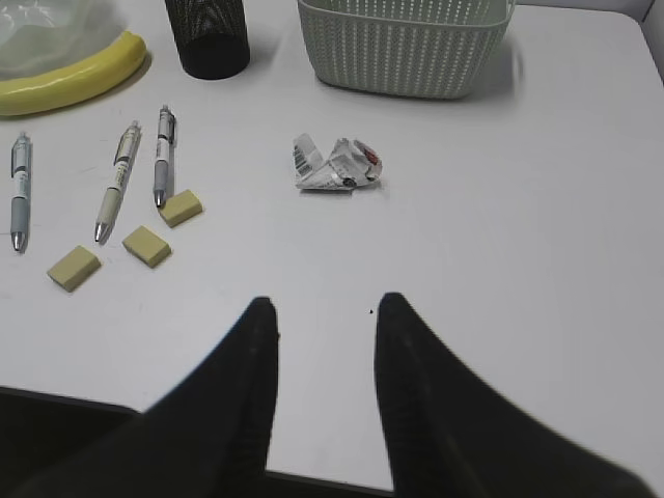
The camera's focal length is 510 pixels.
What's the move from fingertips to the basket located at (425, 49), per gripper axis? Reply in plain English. Approximately 9.5 cm to the right, 3.1 cm up and 38.6 cm forward.
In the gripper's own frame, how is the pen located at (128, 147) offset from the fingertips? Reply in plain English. The hand-frame displacement from the fingertips to the pen located at (128, 147) is 17.4 cm to the left, 5.0 cm down and 35.6 cm forward.
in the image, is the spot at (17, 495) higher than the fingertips No.
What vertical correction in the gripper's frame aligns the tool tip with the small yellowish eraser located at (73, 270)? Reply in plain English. The up/down move of the end effector in its own frame that lines it up with the small yellowish eraser located at (73, 270) is 11.1 cm down.
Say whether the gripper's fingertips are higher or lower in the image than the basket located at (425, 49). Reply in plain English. In the image, the gripper's fingertips appear lower than the basket located at (425, 49).
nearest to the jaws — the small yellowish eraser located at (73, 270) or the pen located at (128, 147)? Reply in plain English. It's the small yellowish eraser.
